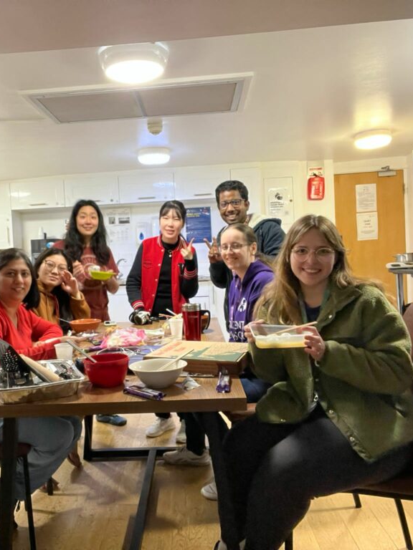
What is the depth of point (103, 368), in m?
1.158
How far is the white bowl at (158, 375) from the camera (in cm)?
111.2
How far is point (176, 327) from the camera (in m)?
1.745
